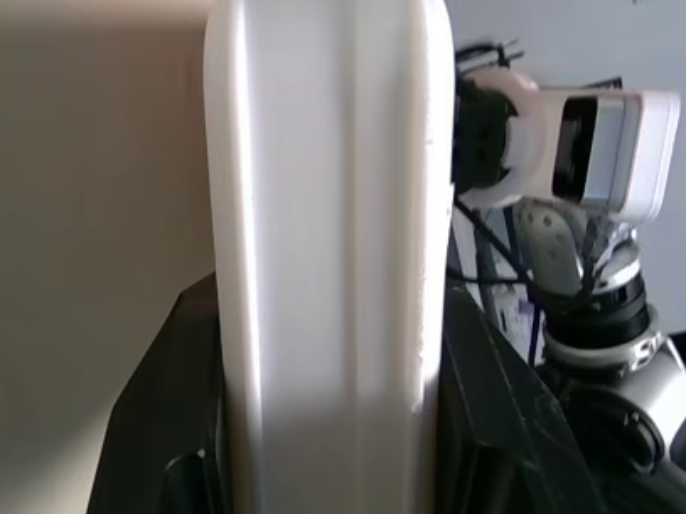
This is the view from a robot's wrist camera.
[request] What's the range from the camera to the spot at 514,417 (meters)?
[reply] 0.083 m or so.
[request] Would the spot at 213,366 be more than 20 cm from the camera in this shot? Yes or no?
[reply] no
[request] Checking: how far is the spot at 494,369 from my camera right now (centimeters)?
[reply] Roughly 9.2 cm from the viewpoint.
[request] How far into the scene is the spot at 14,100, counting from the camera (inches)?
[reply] 5.6 in from the camera.
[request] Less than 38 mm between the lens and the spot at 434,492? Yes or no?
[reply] no
